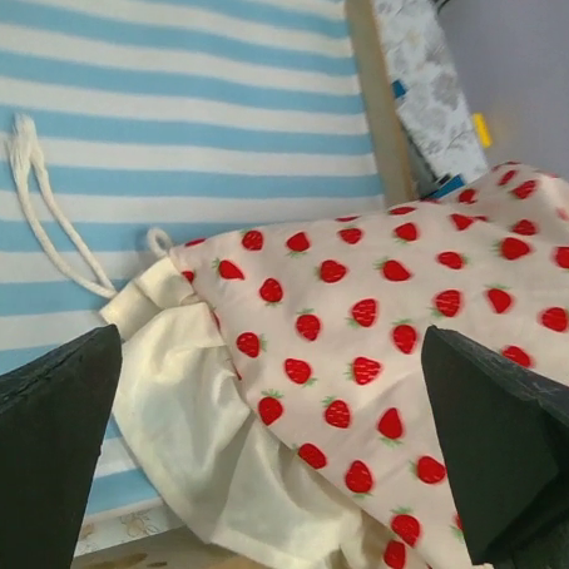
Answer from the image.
[request] I want to know the distance between the gripper fingertips and the striped mattress at pixel (176, 68).
[reply] Approximately 12.7 inches.
